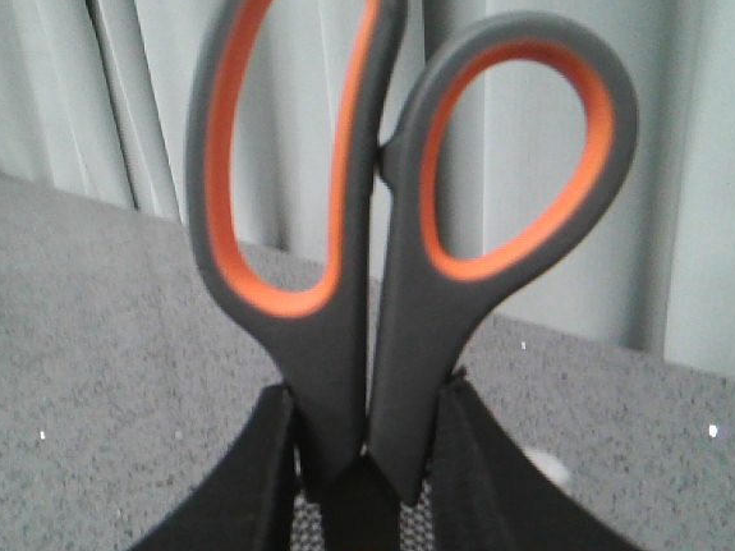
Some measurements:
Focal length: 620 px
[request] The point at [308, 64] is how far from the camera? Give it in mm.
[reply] 485 millimeters.
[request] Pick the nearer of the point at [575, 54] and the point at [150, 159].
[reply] The point at [575, 54].
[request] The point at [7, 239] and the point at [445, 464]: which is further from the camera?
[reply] The point at [7, 239].
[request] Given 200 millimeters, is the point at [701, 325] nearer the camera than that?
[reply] No.
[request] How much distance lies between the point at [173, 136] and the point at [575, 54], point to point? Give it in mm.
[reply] 497 millimeters.
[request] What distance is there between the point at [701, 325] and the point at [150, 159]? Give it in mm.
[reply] 473 millimeters.
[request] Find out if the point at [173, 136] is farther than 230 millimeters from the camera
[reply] Yes.
